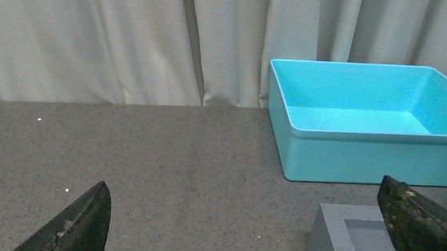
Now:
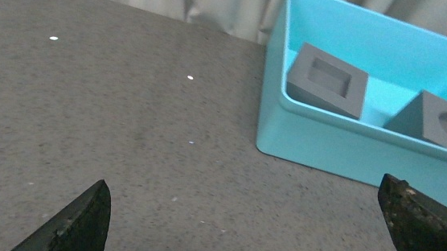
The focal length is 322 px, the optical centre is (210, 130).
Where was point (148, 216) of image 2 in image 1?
[218, 240]
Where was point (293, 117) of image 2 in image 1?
[304, 142]
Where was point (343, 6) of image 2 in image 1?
[316, 64]
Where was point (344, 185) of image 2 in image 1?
[362, 190]
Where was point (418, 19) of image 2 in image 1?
[374, 59]
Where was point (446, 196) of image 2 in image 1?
[446, 177]
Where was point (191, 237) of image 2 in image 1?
[255, 249]
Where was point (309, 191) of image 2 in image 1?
[336, 199]
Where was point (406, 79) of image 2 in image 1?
[385, 104]
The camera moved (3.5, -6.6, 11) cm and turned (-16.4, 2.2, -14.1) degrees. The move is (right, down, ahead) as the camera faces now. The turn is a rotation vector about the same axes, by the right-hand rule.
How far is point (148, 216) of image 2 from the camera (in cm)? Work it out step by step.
Match in image 1: (218, 240)
Lens distortion: small
Without the rotation = (218, 240) rotated by (16.4, -2.2, 14.1) degrees = (191, 142)
Parallax in y = 142 - 216 = -74 px
Pixels from centre = 142 - 130 = 12 px
Depth = (focal length × move down - pixels from centre × move ahead) / parallax = (322 × (-6.6) - 12 × 11) / (-74) = (-2125.2 - 132) / (-74) = -2257.2 / (-74) = 30.5 cm
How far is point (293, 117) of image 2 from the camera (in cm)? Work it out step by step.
Match in image 1: (304, 142)
Lens distortion: small
Without the rotation = (304, 142) rotated by (16.4, -2.2, 14.1) degrees = (298, 71)
Parallax in y = 71 - 117 = -46 px
Pixels from centre = 71 - 130 = -59 px
Depth = (focal length × move down - pixels from centre × move ahead) / parallax = (322 × (-6.6) - (-59) × 11) / (-46) = (-2125.2 - (-649)) / (-46) = -1476.2 / (-46) = 32.1 cm
